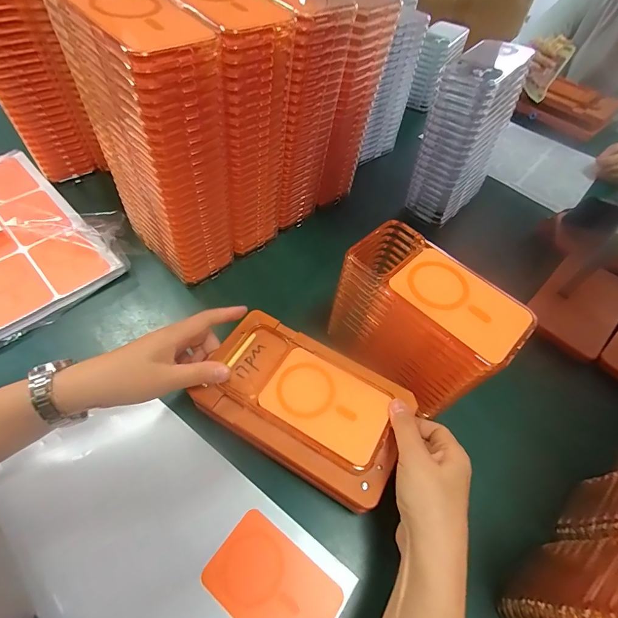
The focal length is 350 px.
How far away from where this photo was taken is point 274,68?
33.7cm

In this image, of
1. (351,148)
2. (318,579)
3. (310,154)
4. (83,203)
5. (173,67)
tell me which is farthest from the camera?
(83,203)

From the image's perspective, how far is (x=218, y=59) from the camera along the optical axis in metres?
0.294

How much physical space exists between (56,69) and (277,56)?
374mm

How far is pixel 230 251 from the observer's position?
1.625 feet

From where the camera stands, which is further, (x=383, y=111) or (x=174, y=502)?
(x=383, y=111)

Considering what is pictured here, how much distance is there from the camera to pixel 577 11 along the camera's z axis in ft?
2.590

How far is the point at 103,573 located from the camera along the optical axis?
293 millimetres

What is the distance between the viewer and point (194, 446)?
359 millimetres

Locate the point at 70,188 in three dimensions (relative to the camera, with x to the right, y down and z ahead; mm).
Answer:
(-406, -206, 606)

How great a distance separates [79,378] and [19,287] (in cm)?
28.0

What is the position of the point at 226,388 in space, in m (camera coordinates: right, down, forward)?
(-0.079, 0.077, 0.340)

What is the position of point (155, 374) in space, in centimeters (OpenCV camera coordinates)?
(-13.2, 5.7, 30.6)

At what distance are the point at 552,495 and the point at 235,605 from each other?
1.244ft

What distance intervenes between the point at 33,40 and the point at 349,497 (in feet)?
2.152

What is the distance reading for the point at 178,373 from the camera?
0.313m

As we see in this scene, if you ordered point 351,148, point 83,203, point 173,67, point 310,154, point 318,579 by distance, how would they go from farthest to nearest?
point 83,203 > point 351,148 > point 310,154 > point 318,579 > point 173,67

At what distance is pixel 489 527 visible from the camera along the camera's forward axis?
1.444 ft

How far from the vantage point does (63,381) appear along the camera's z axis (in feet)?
0.950

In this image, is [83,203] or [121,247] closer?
[121,247]

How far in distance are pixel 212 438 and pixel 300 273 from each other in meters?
0.275

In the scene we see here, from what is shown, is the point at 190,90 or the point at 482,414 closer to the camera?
the point at 190,90

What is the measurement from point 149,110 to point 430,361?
323 mm
